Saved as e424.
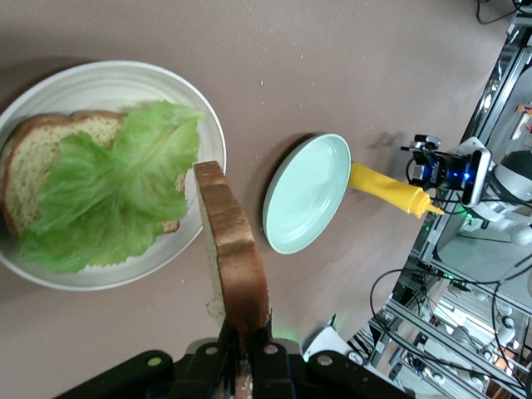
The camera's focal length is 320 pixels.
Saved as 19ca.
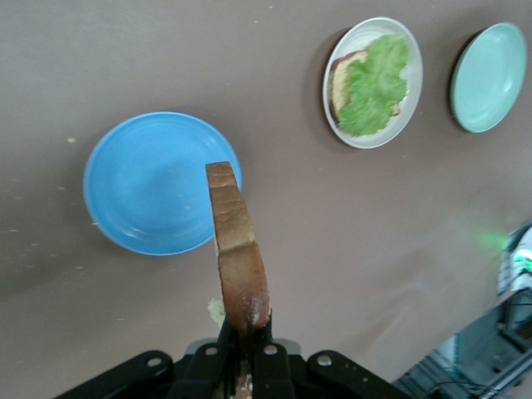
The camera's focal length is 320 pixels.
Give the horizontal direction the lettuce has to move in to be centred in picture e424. right
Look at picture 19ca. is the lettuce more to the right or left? right
